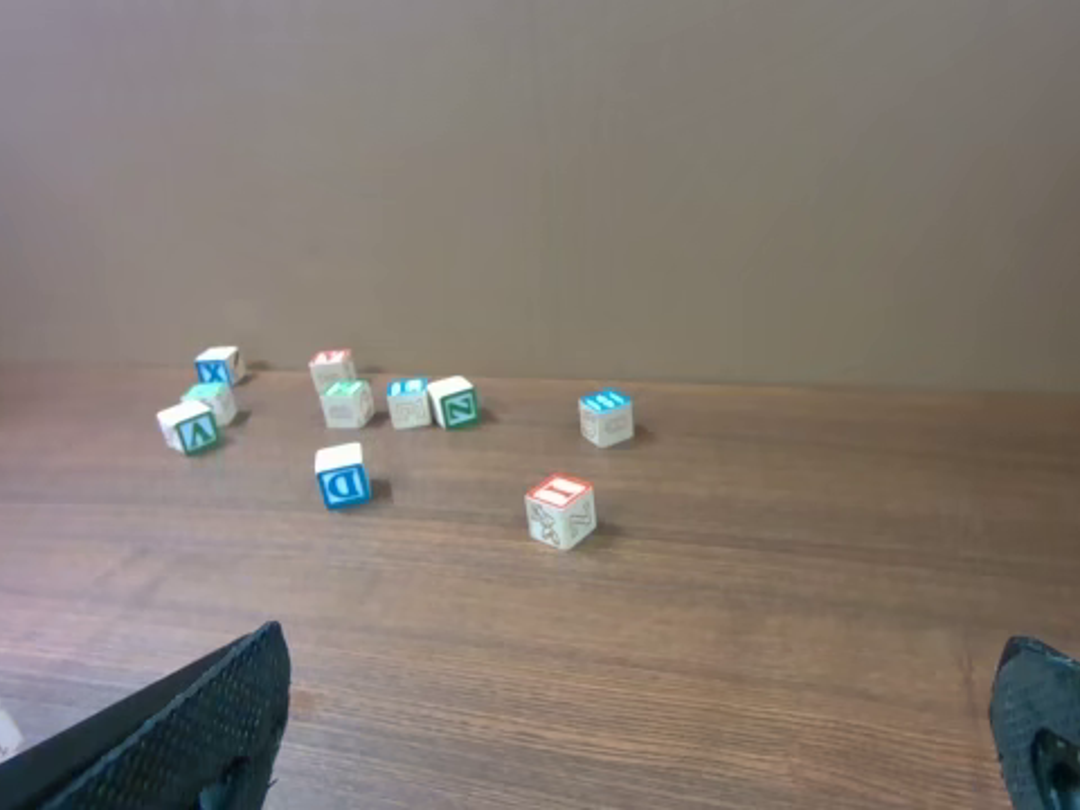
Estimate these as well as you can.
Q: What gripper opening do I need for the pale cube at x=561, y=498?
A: Probably around 4.0 cm.
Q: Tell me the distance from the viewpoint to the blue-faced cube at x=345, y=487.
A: 48.3 cm from the camera.
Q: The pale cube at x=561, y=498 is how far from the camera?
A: That's 42.7 cm.
